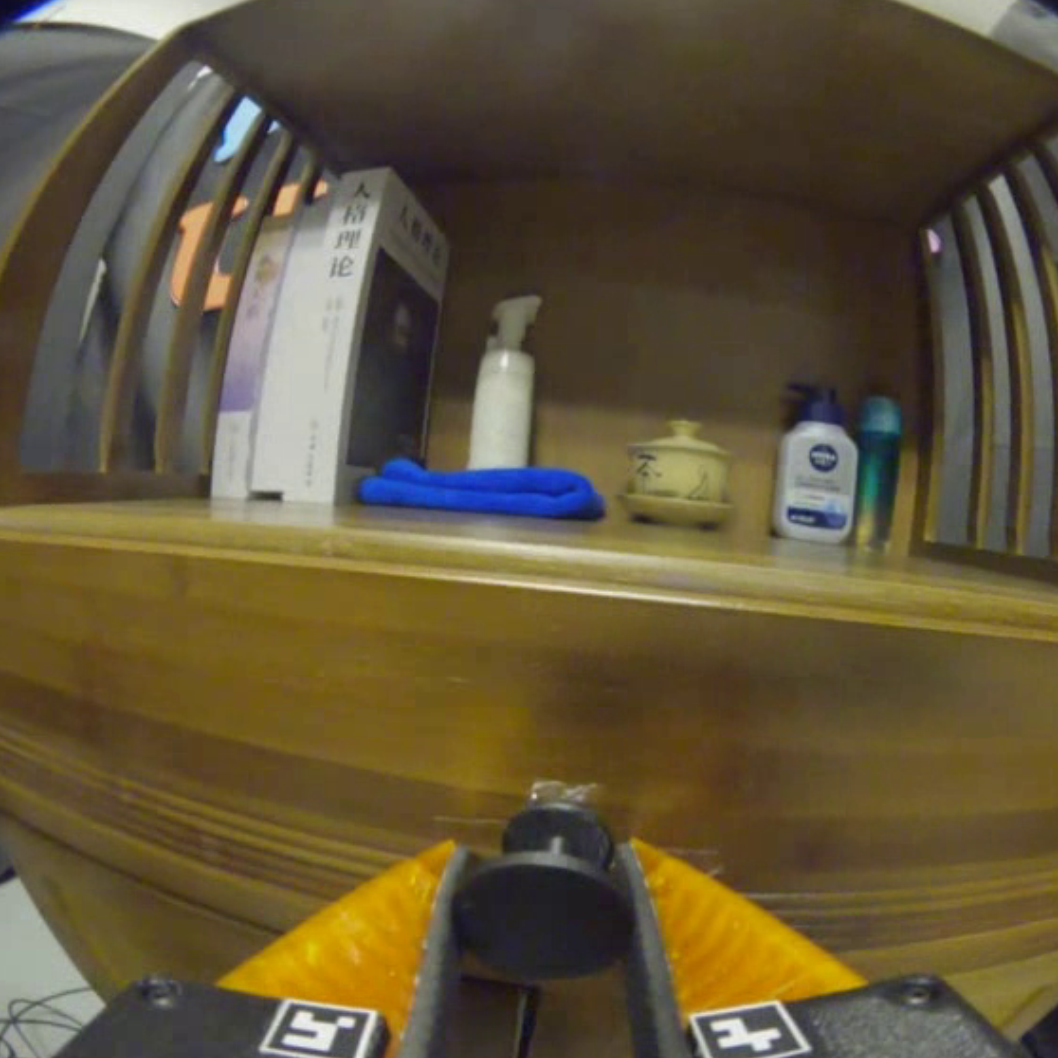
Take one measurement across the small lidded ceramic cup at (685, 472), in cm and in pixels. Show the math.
Actual span: about 7.2 cm
Edge pixels: (627, 466), (729, 478)
Apparent span = sqrt((729 - 627)^2 + (478 - 466)^2) = 103 px
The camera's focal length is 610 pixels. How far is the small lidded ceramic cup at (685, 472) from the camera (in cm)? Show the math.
Depth = focal length * actual span / apparent span = 610 * 7.2 / 103 = 42.6 cm
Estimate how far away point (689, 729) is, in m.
0.133
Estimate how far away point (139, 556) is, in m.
0.139
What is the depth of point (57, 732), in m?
0.156
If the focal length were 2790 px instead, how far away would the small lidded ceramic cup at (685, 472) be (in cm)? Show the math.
Depth = focal length * actual span / apparent span = 2790 * 7.2 / 103 = 195.0 cm
